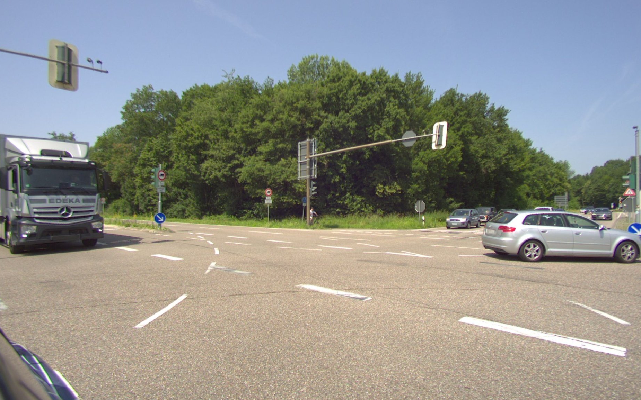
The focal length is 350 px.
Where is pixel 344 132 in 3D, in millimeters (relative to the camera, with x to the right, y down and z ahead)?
(2839, -7698, 40418)

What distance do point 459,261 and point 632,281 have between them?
351 cm

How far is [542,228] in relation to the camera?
31.1ft

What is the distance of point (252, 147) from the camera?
129 ft

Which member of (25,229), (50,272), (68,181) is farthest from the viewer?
(68,181)

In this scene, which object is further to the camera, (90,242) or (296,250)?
(90,242)

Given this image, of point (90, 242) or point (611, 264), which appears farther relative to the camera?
point (90, 242)

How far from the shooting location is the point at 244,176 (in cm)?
3366

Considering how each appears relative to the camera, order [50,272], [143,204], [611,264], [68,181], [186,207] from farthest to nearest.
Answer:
[143,204], [186,207], [68,181], [611,264], [50,272]

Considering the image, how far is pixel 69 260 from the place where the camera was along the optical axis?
30.5ft

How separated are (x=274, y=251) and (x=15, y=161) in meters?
8.59

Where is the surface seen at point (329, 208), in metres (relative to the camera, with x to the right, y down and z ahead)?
(0.93, 0.90, 36.83)

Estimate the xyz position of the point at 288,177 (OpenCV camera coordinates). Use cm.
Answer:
(-310, -209, 3336)

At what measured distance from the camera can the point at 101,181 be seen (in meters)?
12.6

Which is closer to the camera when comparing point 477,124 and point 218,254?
point 218,254

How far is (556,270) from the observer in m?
8.17

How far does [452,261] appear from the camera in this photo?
9.51 m

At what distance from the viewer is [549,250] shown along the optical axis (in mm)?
9421

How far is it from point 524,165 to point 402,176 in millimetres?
32442

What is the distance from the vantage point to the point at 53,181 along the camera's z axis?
1269 cm

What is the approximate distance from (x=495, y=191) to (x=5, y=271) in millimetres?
62572

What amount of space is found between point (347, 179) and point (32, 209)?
90.0ft

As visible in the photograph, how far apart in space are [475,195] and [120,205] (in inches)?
2377
